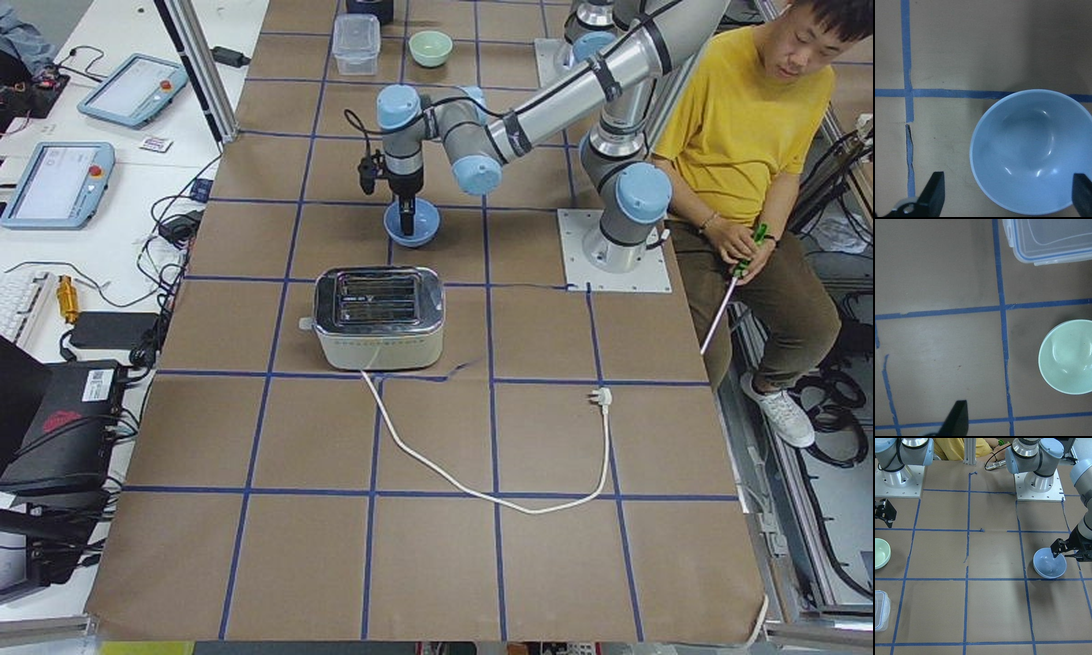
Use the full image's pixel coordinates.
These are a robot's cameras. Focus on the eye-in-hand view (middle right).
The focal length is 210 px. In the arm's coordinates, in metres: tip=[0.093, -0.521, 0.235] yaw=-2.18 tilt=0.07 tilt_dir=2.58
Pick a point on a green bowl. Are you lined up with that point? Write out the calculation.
Green bowl: pixel (1078, 357)
Spot straight below the gripper: (1020, 334)
Error right in the image ≈ 0.109 m
Error up in the image ≈ -0.047 m
Image right, in the arm's axes = (cos(yaw), sin(yaw)) = (cos(-2.18), sin(-2.18)) = (-0.572, -0.820)
Image up, in the arm's axes = (-sin(yaw), cos(yaw)) = (0.820, -0.572)
Move = error right × image right + error up × image up = 0.109 × (-0.572, -0.820) + (-0.047) × (0.820, -0.572) = (-0.101, -0.062) m
Goal = tip + move = (0.093, -0.521) + (-0.101, -0.062) = (-0.008, -0.583) m
Length of the move = √((-0.101)² + (-0.062)²) = 0.119 m
Lined up (within 0.02 m)? 0.119 ≥ 0.02, so no
